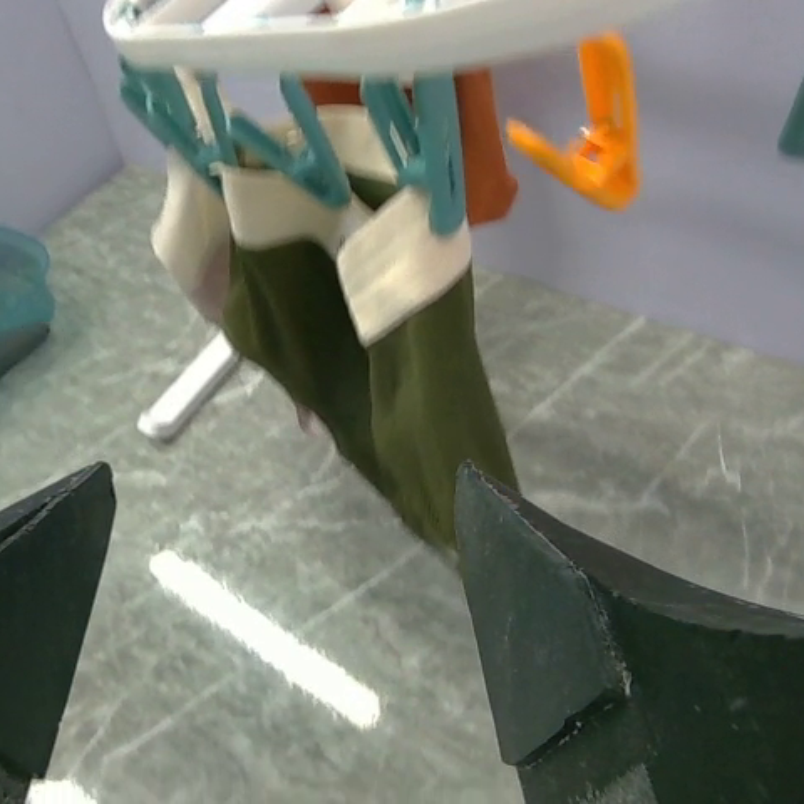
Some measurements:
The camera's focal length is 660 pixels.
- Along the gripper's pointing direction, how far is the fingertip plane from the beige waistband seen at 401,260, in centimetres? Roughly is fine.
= 12
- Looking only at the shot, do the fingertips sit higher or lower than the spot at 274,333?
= lower
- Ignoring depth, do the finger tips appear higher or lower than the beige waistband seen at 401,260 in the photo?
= lower
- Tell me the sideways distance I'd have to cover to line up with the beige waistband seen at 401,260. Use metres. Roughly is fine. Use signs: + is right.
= 0.04
